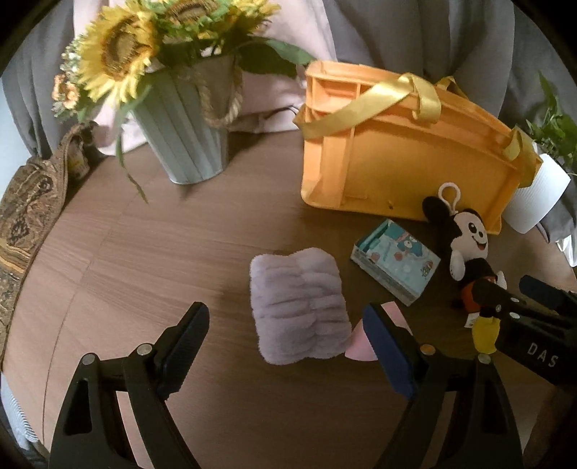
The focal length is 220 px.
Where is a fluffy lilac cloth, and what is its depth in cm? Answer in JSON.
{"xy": [299, 306], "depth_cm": 11.6}
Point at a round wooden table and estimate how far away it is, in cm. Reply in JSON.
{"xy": [143, 259], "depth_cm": 20.3}
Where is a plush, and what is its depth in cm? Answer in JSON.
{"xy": [469, 245], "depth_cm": 15.4}
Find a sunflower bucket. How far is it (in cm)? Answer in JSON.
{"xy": [184, 130], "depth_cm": 20.6}
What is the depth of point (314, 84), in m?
0.133
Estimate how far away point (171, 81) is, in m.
0.147
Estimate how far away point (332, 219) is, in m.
0.233
